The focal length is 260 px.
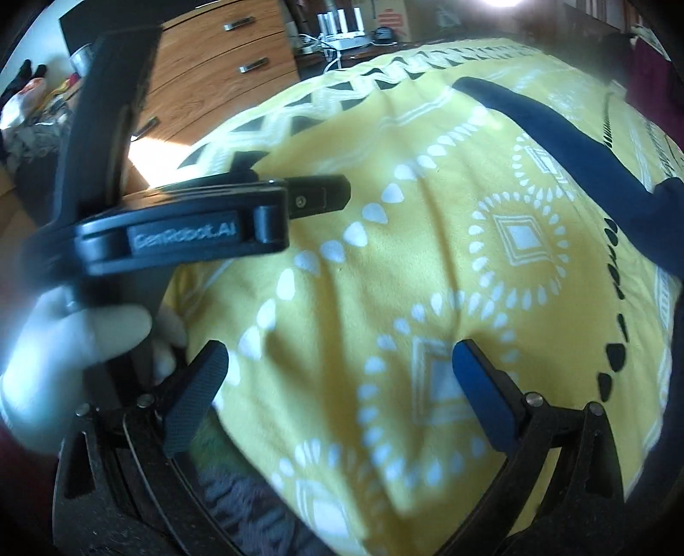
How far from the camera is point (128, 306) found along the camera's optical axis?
0.219ft

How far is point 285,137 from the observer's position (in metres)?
0.233

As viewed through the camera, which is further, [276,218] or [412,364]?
[412,364]

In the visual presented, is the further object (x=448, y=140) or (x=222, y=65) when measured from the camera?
(x=222, y=65)

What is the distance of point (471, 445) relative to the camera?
0.268 ft

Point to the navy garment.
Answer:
(552, 124)

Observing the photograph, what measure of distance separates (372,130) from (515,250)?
168mm

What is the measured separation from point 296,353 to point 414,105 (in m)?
0.282

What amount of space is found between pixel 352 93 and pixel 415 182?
205 millimetres

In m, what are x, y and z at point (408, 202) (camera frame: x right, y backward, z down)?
(0.045, -0.162, -0.045)

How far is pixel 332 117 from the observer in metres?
0.244

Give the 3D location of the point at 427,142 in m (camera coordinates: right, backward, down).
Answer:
(0.076, -0.198, -0.112)

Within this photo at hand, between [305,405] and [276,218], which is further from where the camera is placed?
[305,405]

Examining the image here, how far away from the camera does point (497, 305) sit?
0.111m

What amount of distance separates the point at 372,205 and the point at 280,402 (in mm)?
128

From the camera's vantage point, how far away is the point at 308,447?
0.096m

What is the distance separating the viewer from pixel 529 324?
3.85 inches

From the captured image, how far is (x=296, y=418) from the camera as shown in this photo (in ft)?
0.346
